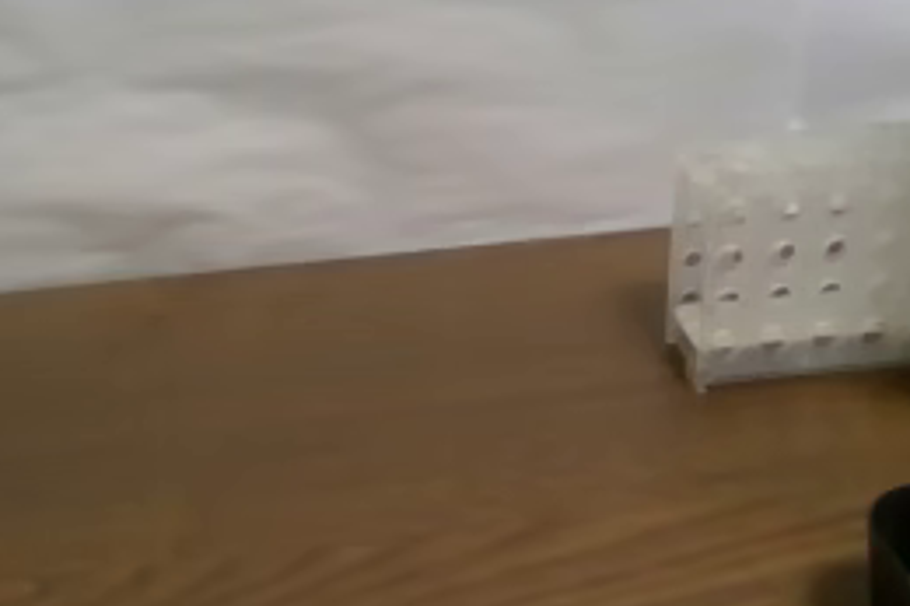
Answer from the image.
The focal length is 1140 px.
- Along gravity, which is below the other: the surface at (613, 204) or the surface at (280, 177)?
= surface at (613, 204)
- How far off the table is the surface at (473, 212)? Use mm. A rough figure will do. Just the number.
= 19
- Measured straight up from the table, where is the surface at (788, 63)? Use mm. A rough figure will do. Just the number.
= 87
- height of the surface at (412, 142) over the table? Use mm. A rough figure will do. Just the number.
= 63
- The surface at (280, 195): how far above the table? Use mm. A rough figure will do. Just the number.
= 40
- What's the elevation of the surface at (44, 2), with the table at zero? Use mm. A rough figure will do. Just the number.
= 152
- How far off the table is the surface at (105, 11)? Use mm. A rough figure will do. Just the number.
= 145
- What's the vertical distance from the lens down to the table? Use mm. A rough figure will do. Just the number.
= 252
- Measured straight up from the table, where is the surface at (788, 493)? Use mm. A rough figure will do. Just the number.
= 0
